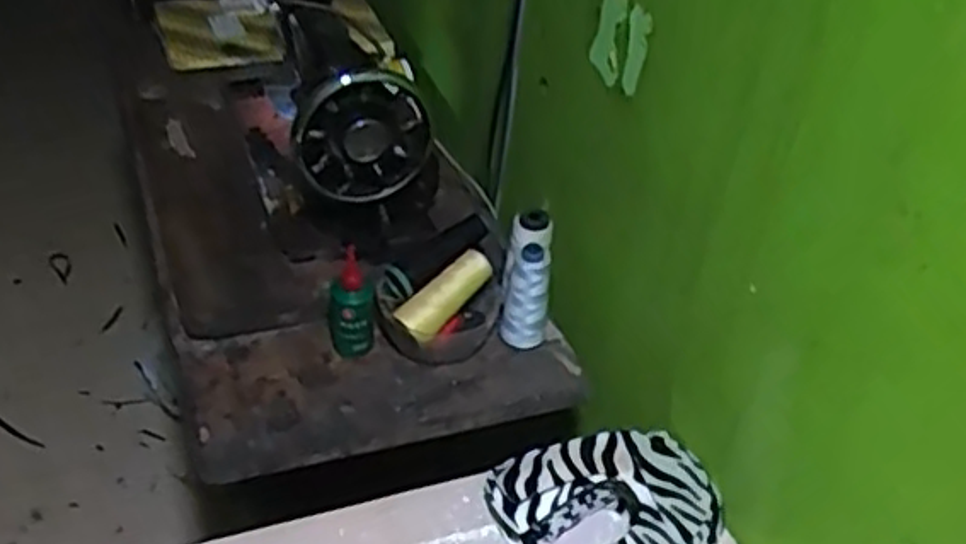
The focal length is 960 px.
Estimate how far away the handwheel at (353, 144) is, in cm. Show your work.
Endpoints: (292, 136), (432, 136)
Real size ≈ 13.8 cm
Size in pixels = 432 − 292 = 140 px
Distance from the camera = focal length × real size ÷ size in pixels = 960 × 13.8 ÷ 140 = 94.6 cm
